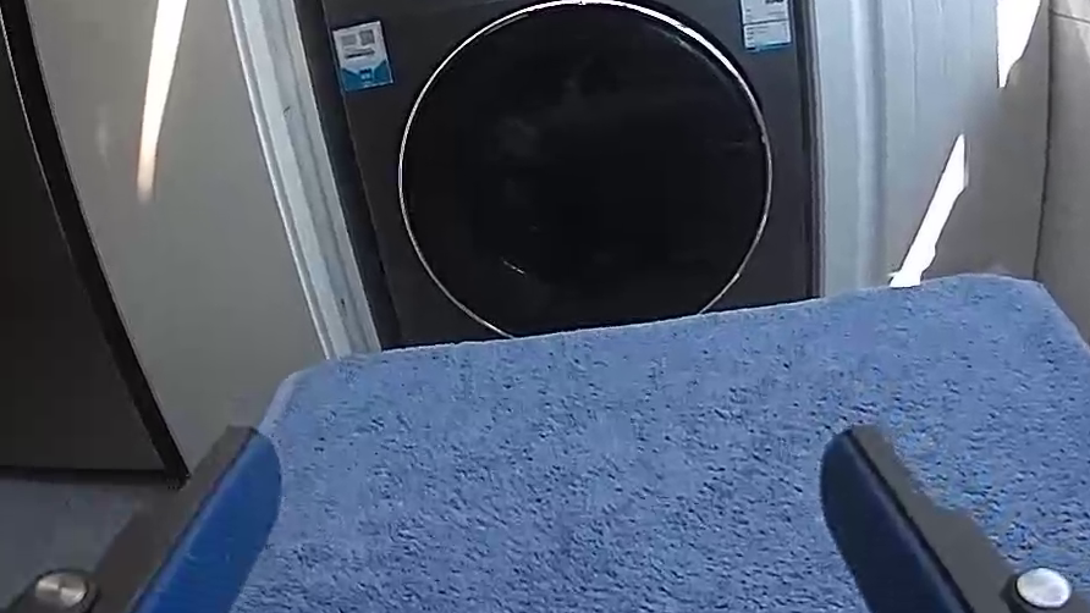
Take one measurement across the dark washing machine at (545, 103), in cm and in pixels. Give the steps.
Physical size ~ 60.3 cm
Opposite edges: (342, 126), (804, 74)
Size in the image = sqrt((804 - 342)**2 + (126 - 74)**2) = 465 px
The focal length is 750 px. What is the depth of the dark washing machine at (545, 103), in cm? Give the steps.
Distance from the camera = focal length * physical size / size in the image = 750 * 60.3 / 465 = 97.3 cm
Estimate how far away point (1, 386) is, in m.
1.101
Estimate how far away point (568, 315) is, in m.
1.023
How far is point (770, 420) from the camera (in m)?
0.433
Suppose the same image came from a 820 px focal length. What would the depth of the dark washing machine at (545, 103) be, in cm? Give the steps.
Distance from the camera = focal length * physical size / size in the image = 820 * 60.3 / 465 = 106.3 cm
